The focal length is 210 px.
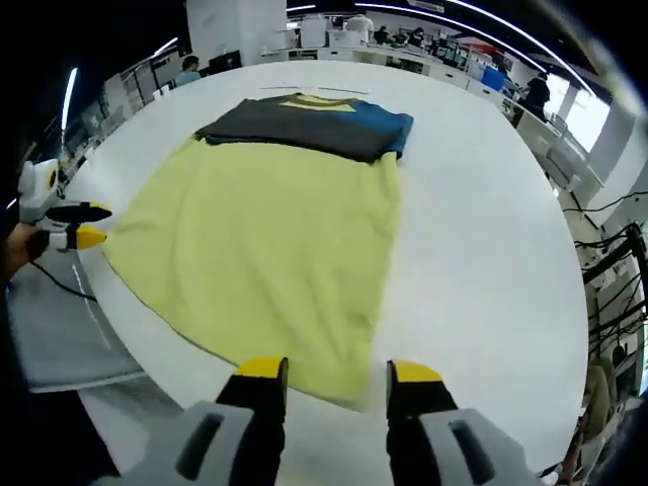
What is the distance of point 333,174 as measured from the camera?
0.662 ft

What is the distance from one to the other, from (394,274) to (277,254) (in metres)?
0.09

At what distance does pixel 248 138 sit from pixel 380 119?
196mm

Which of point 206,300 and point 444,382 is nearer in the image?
point 444,382

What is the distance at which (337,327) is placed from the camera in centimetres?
13.1

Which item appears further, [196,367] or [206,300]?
[206,300]

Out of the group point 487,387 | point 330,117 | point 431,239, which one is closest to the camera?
point 487,387

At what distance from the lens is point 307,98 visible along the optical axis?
0.32m

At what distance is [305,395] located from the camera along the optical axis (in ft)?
0.36

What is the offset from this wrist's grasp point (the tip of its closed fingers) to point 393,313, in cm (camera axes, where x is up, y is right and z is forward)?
(2.0, 2.9, 0.9)

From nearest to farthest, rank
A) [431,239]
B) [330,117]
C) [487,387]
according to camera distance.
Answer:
[487,387] < [431,239] < [330,117]

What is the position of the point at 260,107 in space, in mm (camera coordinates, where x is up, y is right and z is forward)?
(285, -135, 305)

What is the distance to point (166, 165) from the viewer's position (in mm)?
232

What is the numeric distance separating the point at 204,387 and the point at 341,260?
0.14m

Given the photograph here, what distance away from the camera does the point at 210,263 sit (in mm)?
152

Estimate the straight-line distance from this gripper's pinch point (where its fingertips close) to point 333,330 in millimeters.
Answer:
16

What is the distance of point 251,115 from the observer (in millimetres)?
284

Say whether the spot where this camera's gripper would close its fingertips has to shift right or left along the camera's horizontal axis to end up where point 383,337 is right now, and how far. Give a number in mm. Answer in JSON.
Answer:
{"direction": "right", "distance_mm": 21}

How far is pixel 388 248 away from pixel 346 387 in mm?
104

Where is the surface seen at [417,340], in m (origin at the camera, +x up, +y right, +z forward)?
(-0.053, 0.056, 0.127)

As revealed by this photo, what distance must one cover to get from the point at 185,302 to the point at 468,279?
8.90 inches

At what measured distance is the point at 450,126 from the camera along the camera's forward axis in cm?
30.1

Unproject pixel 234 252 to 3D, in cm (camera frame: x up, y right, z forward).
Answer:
(0.6, -7.9, 15.7)

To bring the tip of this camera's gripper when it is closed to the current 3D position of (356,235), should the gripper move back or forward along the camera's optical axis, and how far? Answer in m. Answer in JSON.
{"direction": "forward", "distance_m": 0.038}

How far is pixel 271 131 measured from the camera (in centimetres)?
24.7

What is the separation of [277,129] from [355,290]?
0.25 m

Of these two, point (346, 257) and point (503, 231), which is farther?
point (503, 231)
